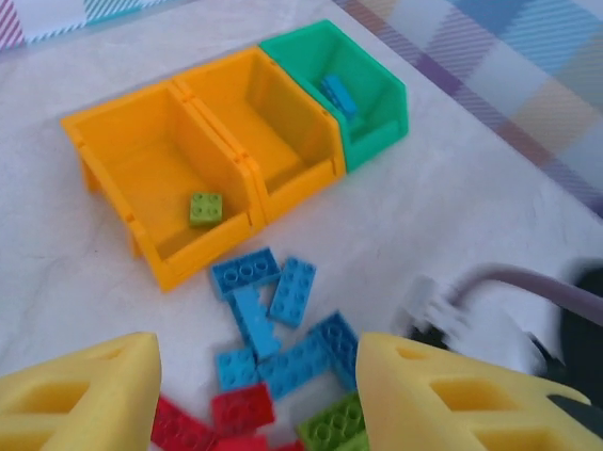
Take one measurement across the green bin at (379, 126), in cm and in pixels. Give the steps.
Real size ≈ 18.4 cm
Edges: (305, 27), (389, 147)
Apparent size = √((389 − 305)² + (147 − 27)²) = 146 px
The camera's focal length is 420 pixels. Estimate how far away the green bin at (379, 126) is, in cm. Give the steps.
Depth = focal length × real size ÷ apparent size = 420 × 18.4 ÷ 146 = 52.9 cm
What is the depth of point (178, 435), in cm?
31.7
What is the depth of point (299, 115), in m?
0.48
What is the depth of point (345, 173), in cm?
47.7
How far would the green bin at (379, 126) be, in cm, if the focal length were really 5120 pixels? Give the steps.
Depth = focal length × real size ÷ apparent size = 5120 × 18.4 ÷ 146 = 645.3 cm
